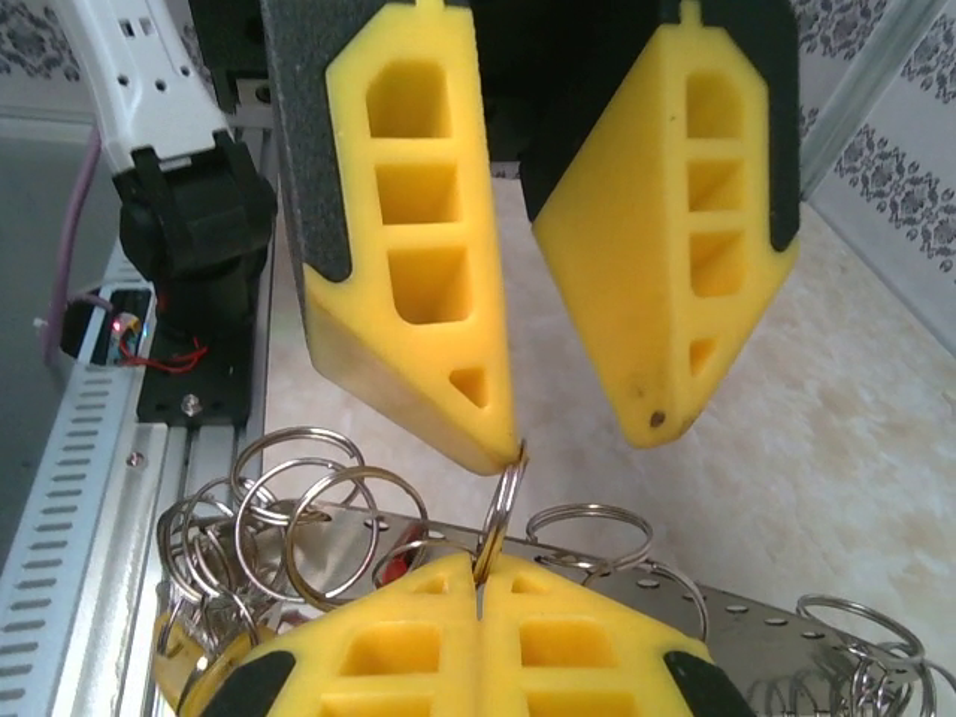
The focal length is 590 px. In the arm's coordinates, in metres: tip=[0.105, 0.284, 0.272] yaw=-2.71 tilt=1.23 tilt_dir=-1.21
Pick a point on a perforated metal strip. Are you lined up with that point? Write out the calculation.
Perforated metal strip: pixel (45, 568)
Where the gripper would land, going straight down: (482, 586)
Error right in the image ≈ -0.192 m
Error up in the image ≈ 0.105 m
Image right, in the arm's axes = (cos(yaw), sin(yaw)) = (cos(-2.71), sin(-2.71)) = (-0.908, -0.418)
Image up, in the arm's axes = (-sin(yaw), cos(yaw)) = (0.418, -0.908)
Move = error right × image right + error up × image up = -0.192 × (-0.908, -0.418) + 0.105 × (0.418, -0.908) = (0.218, -0.015) m
New position = tip + move = (0.105, 0.284) + (0.218, -0.015) = (0.323, 0.269) m
Distance to move = √(0.218² + (-0.015)²) = 0.219 m
Lined up (within 0.02 m)? 0.219 ≥ 0.02, so no
